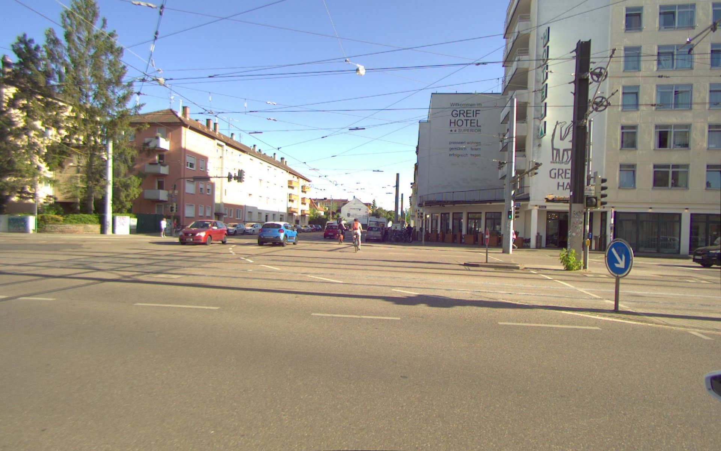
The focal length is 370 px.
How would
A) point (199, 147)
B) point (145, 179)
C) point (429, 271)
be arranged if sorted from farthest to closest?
point (199, 147) > point (145, 179) > point (429, 271)

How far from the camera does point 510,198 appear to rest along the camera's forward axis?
30.8m

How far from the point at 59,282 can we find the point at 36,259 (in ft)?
15.2

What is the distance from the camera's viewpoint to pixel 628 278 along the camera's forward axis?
11.0 metres

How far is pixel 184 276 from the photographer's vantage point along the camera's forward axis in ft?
28.0

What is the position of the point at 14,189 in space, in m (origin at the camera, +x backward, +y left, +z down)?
(-36.84, 34.70, -3.66)

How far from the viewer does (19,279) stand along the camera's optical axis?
752 centimetres

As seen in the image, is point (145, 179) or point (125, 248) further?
point (145, 179)

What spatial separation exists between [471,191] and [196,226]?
29.6 meters

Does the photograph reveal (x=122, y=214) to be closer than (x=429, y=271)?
No

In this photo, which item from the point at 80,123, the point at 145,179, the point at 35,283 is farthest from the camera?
the point at 145,179

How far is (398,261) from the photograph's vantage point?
13525mm

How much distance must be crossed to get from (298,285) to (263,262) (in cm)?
404

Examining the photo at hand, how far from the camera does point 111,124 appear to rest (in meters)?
32.2

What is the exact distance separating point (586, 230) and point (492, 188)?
455 inches

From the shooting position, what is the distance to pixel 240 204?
57621 millimetres

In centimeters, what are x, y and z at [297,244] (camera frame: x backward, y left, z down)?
(-2055, 363, 87)

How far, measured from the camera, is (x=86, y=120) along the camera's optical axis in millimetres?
29894

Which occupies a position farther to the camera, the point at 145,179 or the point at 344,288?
the point at 145,179

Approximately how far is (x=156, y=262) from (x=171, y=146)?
36207 millimetres

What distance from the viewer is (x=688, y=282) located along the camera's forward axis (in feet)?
33.6

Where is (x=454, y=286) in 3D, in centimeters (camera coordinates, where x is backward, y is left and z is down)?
(-844, -209, 128)

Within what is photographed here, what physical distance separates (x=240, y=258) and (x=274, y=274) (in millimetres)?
3712
